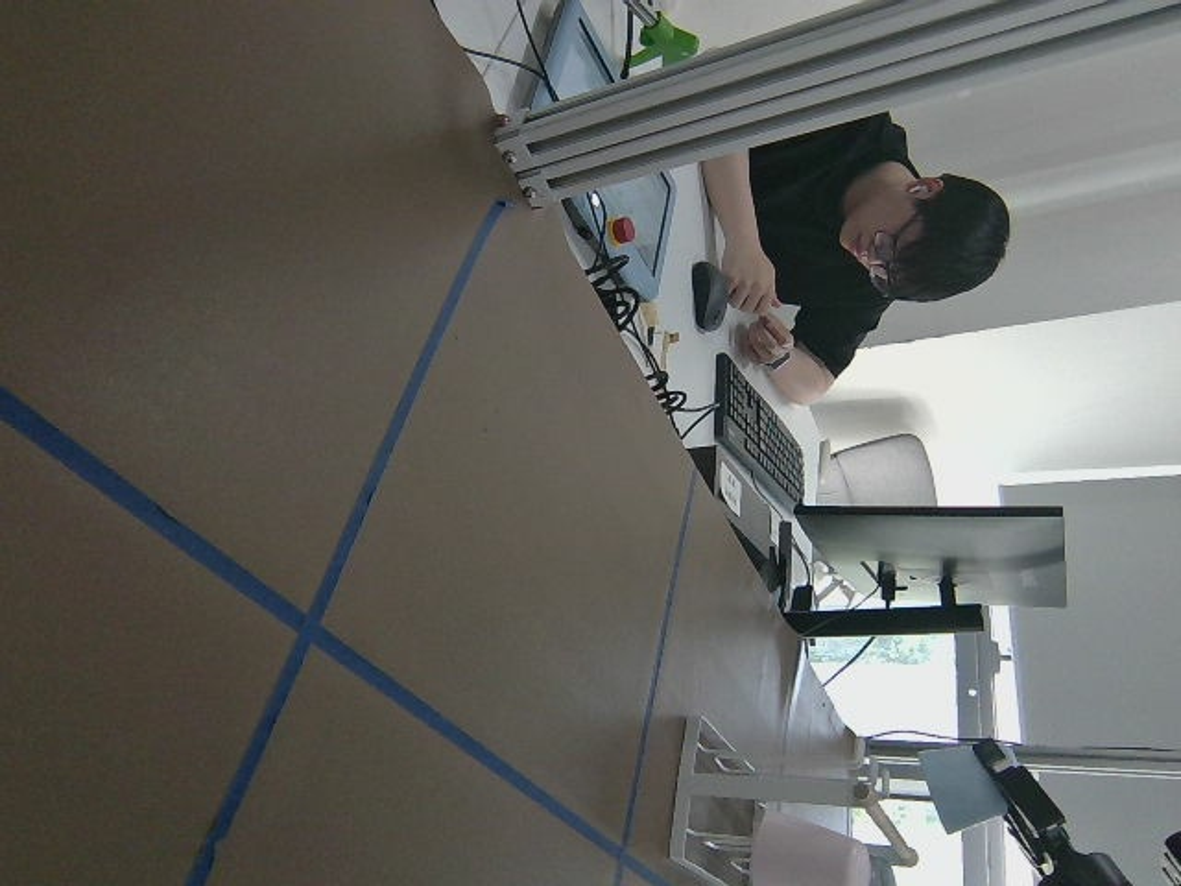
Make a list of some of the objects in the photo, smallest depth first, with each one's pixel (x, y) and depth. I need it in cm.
- aluminum profile beam: [866, 58]; 51.3 cm
- black computer monitor: [576, 59]; 94.6 cm
- red emergency stop button: [622, 229]; 95.5 cm
- black computer monitor: [936, 567]; 122.5 cm
- black computer mouse: [709, 285]; 126.8 cm
- black keyboard: [744, 421]; 137.3 cm

